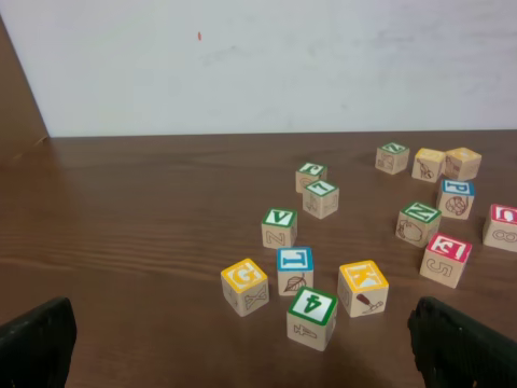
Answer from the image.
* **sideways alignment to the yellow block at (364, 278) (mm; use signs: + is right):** +99
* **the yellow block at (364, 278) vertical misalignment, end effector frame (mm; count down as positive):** +109
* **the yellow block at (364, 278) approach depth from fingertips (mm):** 148
